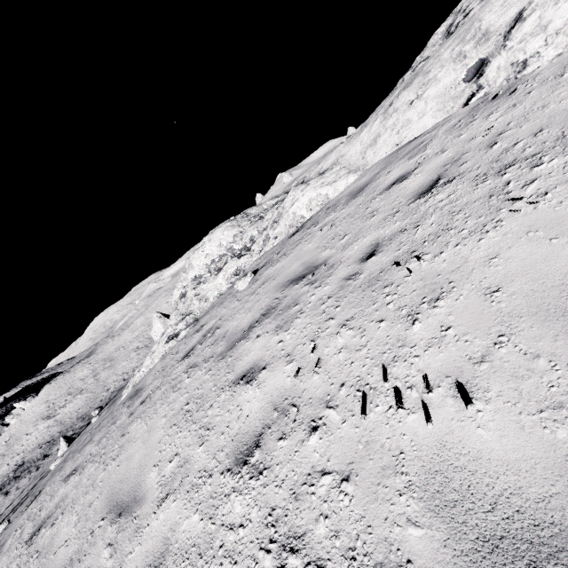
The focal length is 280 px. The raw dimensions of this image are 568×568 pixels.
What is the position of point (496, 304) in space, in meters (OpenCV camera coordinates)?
(1.61, 0.16, 2.15)

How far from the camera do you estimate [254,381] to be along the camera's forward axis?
12.0 ft

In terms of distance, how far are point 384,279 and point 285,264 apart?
10.2 feet

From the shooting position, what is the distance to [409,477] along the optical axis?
5.94 ft

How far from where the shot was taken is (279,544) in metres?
2.10

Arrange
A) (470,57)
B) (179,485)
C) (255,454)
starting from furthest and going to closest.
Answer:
(470,57) → (179,485) → (255,454)

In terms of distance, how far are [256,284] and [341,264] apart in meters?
2.85

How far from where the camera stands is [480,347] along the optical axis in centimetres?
203

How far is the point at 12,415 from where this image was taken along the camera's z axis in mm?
62438

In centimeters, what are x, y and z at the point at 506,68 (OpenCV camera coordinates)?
(382, -370, 488)

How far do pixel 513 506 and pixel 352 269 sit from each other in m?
2.86

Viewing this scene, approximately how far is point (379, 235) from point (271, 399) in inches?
106

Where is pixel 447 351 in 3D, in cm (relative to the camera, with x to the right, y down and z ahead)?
(125, 51, 217)

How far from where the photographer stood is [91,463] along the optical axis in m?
5.82

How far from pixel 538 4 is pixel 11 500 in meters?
46.0

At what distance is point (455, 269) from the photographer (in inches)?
104

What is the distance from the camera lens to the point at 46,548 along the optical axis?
4.53 metres

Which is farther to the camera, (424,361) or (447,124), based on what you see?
(447,124)

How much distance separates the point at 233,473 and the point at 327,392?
4.19 feet

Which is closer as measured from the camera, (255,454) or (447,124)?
(255,454)

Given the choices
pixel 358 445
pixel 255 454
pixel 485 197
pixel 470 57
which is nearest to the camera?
pixel 358 445

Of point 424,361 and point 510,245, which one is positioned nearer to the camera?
point 424,361

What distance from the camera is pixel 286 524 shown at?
216cm
